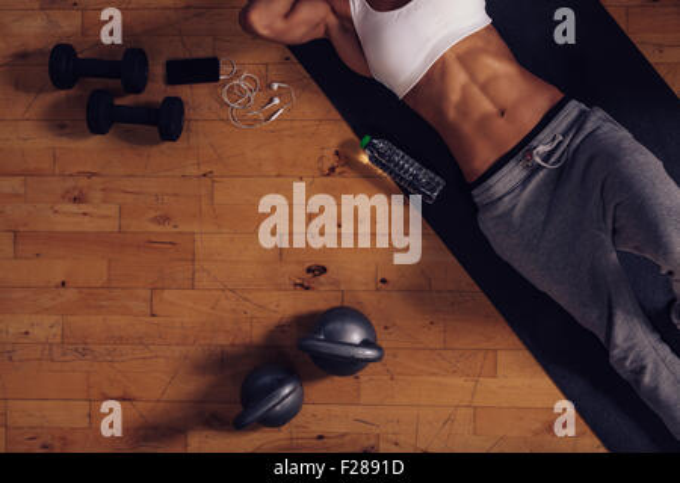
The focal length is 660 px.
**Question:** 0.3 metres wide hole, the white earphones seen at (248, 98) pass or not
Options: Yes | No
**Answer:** Yes

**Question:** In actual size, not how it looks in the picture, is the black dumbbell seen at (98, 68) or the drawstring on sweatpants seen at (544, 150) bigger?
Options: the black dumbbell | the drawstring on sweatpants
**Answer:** the black dumbbell

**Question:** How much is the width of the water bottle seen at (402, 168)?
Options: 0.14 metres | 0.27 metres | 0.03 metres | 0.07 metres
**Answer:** 0.07 metres

